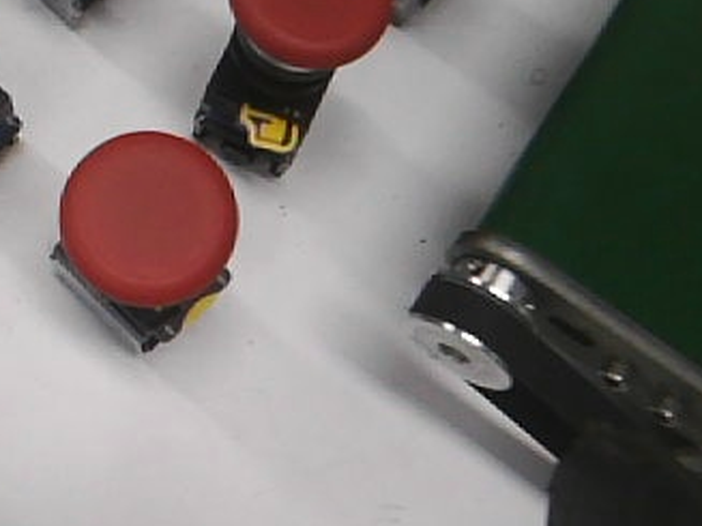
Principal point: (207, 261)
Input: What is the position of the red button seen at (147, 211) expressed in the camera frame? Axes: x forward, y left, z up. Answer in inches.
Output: [8.7, 0.5, 0.4]
